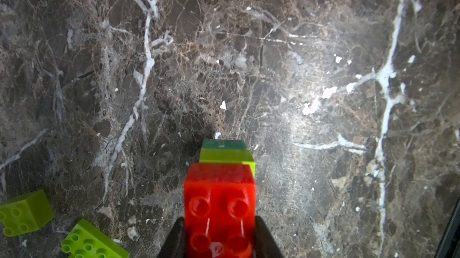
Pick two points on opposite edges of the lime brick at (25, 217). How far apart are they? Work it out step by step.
Physical span ≈ 3.5 cm
Edges: (17, 197), (31, 232)
Span in the image = √((31 − 17)² + (232 − 197)²) = 38 px
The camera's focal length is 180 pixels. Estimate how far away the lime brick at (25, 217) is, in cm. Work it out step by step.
Distance = focal length × physical span / span in the image = 180 × 3.5 / 38 = 16.6 cm
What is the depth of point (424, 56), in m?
0.166
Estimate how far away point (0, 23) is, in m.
0.164
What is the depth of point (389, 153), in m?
0.181
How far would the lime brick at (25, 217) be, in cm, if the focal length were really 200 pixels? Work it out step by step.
Distance = focal length × physical span / span in the image = 200 × 3.5 / 38 = 18.4 cm
